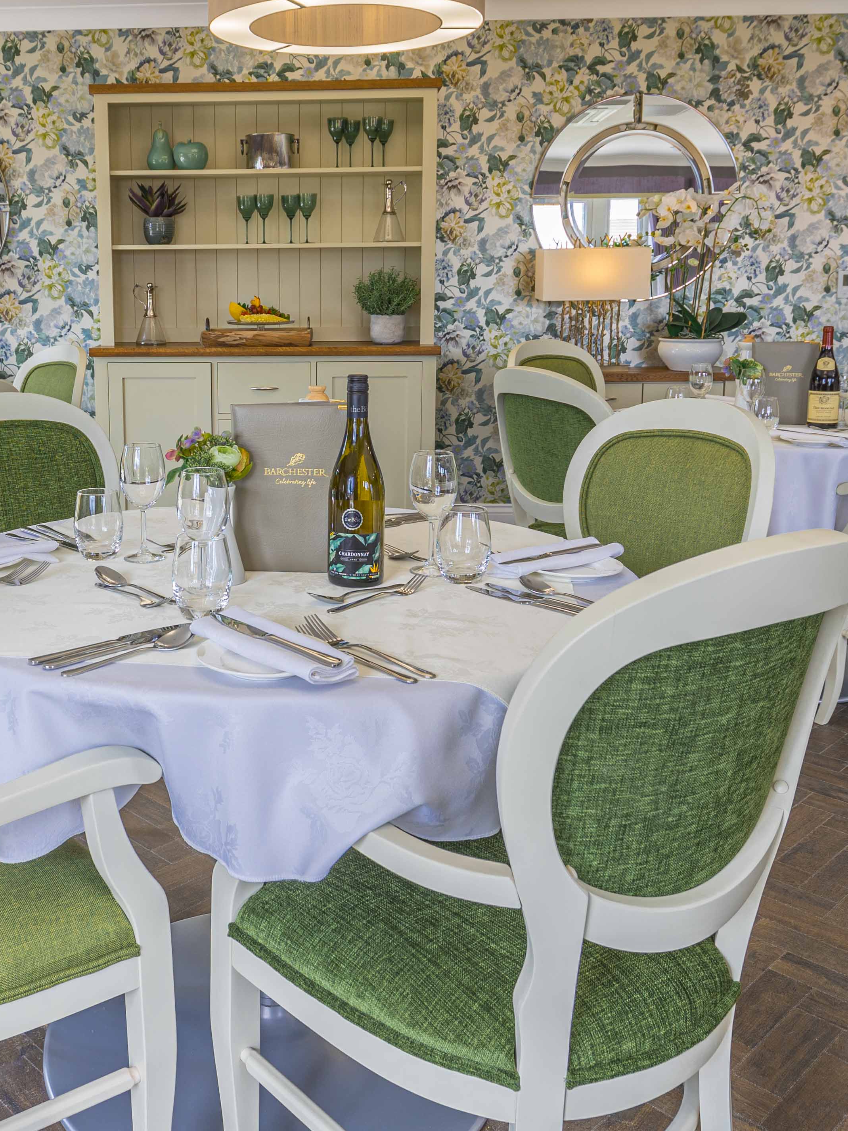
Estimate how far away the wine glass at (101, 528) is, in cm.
182.2
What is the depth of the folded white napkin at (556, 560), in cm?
180.1
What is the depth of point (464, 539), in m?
1.691
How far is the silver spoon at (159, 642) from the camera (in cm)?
145.1
